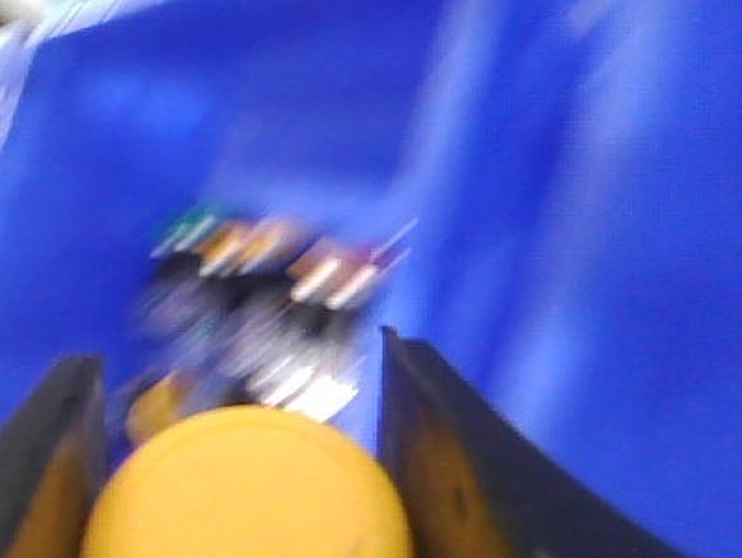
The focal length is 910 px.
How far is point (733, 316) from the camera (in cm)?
19.5
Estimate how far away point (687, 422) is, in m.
0.19
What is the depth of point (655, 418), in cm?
19.1
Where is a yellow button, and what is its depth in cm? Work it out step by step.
Pixel: (250, 523)
Endpoints: (92, 520), (403, 520)
Size in the image = 403 - 92 = 311 px
True size ~ 3.2 cm
Distance = focal length * true size / size in the image = 910 * 3.2 / 311 = 9.4 cm
